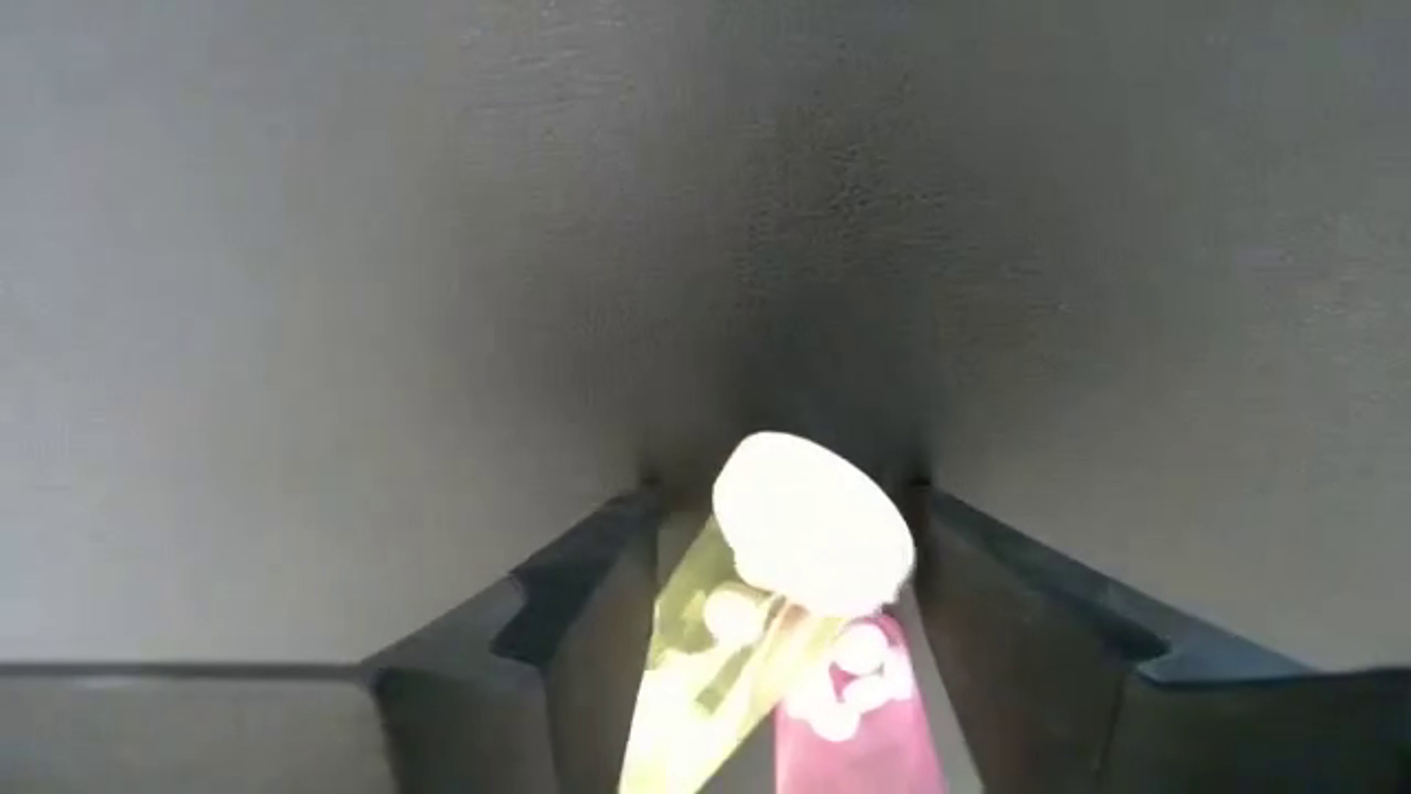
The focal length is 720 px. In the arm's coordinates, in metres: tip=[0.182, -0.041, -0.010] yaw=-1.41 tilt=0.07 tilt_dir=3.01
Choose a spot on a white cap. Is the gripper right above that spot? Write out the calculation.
White cap: at (816, 532)
Spot straight below the gripper: (777, 528)
Offset right in the picture ~ 0.004 m
Offset up in the picture ~ 0.008 m
Picture right, in the arm's axes = (cos(yaw), sin(yaw)) = (cos(-1.41), sin(-1.41)) = (0.160, -0.987)
Picture up, in the arm's axes = (-sin(yaw), cos(yaw)) = (0.987, 0.160)
Move = offset right * picture right + offset up * picture up = 0.004 * (0.160, -0.987) + 0.008 * (0.987, 0.160) = (0.009, -0.003) m
New position = tip + move = (0.182, -0.041) + (0.009, -0.003) = (0.191, -0.044) m
Length of the move = sqrt(0.009**2 + (-0.003)**2) = 0.009 m
Lined up (within 0.02 m)? 0.009 < 0.02, so yes
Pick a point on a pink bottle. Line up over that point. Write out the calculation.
Pink bottle: at (854, 748)
Spot straight below the gripper: (777, 528)
Offset right in the picture ~ 0.009 m
Offset up in the picture ~ -0.015 m
Picture right, in the arm's axes = (cos(yaw), sin(yaw)) = (cos(-1.41), sin(-1.41)) = (0.160, -0.987)
Picture up, in the arm's axes = (-sin(yaw), cos(yaw)) = (0.987, 0.160)
Move = offset right * picture right + offset up * picture up = 0.009 * (0.160, -0.987) + (-0.015) * (0.987, 0.160) = (-0.013, -0.011) m
New position = tip + move = (0.182, -0.041) + (-0.013, -0.011) = (0.169, -0.052) m
Length of the move = sqrt((-0.013)**2 + (-0.011)**2) = 0.017 m
Lined up before the move (within 0.02 m)? 0.017 < 0.02, so yes
